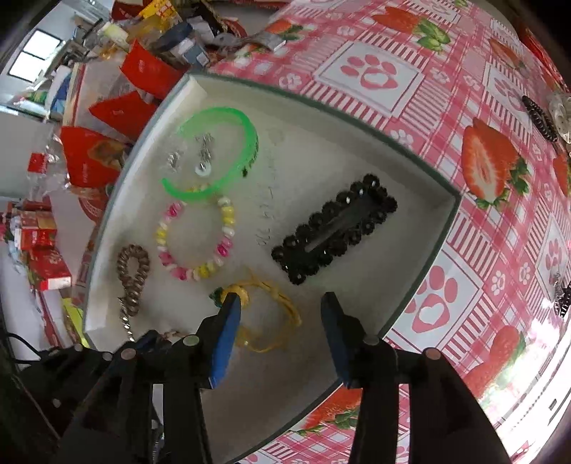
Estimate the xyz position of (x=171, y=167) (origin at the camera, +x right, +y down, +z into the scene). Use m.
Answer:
(-0.088, -0.062, 0.155)

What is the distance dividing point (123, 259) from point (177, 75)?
0.389 meters

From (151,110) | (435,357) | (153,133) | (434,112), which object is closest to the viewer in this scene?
(435,357)

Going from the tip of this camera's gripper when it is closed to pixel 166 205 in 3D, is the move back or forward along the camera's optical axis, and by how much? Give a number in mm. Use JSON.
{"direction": "forward", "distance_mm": 31}

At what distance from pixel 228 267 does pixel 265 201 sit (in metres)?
0.051

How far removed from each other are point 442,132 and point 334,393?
210 mm

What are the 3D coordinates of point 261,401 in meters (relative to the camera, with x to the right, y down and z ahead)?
(-0.015, 0.124, 0.141)

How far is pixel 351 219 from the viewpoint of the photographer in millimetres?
122

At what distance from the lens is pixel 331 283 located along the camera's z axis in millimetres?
130

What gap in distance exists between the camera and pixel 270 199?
13.9 cm

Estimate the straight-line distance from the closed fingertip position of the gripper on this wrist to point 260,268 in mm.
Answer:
27

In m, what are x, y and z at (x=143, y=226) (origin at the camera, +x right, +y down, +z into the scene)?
(-0.121, -0.015, 0.168)

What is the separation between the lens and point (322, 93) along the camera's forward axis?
136mm

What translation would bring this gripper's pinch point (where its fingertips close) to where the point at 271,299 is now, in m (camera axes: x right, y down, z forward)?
(-0.007, -0.001, 0.010)

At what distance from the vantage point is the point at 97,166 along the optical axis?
0.288 metres

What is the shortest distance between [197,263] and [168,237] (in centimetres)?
3.5

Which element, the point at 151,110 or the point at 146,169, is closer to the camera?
the point at 146,169

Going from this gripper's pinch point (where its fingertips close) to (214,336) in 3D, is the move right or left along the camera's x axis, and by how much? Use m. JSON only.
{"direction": "left", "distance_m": 0.028}

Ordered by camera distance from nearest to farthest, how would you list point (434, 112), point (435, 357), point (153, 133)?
point (435, 357), point (434, 112), point (153, 133)

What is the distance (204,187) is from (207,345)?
94 millimetres

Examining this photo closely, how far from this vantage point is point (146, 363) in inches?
2.67

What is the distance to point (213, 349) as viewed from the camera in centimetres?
7.6

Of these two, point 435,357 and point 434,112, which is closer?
point 435,357

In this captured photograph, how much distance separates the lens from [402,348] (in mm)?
122

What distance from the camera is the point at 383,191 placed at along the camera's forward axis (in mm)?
117

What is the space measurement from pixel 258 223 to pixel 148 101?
290 mm

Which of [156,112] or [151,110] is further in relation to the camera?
[151,110]
